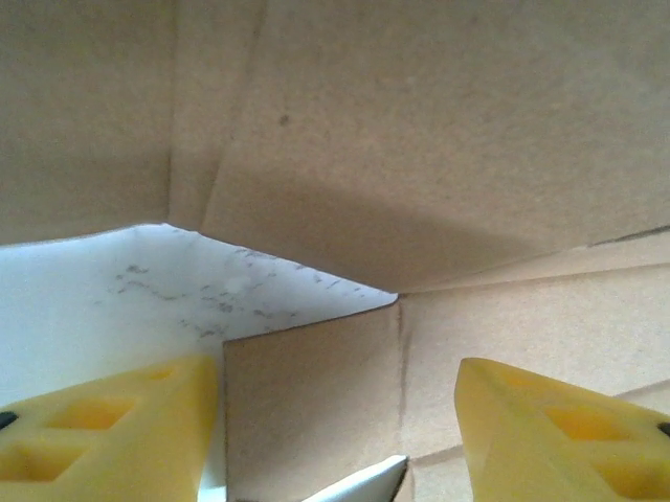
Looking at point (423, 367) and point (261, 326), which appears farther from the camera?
point (423, 367)

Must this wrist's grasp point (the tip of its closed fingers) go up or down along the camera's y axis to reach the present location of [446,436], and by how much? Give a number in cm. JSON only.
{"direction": "down", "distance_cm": 2.9}

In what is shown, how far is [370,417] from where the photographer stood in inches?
4.65

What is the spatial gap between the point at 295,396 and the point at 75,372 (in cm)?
5.0

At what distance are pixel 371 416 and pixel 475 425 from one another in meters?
0.041

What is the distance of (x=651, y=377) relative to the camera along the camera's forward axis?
0.165 meters

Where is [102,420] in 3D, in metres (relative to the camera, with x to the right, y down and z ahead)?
(-0.042, 0.031, 0.073)

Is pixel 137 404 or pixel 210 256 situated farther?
pixel 210 256

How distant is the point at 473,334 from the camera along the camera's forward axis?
12.7 centimetres

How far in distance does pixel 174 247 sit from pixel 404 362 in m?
0.072

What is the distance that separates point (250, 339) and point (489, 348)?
0.076m

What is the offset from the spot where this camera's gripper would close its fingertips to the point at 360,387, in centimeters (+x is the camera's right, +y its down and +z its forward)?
(0.7, 1.0, 2.1)

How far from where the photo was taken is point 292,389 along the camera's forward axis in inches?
4.10

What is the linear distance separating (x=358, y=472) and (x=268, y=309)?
5.6cm

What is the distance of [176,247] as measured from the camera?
0.302 ft

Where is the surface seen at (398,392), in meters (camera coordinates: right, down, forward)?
(0.019, 0.043, 0.121)

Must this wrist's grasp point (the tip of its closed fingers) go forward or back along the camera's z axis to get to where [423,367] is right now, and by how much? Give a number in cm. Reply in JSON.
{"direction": "forward", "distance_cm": 2.7}

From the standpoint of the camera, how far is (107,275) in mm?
86

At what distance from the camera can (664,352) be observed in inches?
6.52

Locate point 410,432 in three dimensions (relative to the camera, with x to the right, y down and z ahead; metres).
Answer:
(0.024, 0.056, 0.124)

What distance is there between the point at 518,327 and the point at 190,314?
0.102 meters

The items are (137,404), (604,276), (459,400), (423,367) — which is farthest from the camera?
(604,276)

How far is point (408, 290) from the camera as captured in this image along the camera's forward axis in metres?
0.115

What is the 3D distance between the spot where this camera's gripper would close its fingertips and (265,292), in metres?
0.027

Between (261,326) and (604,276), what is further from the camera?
(604,276)

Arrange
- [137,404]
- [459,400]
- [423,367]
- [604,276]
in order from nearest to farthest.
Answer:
[137,404]
[459,400]
[423,367]
[604,276]

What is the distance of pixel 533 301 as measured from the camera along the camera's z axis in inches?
5.34
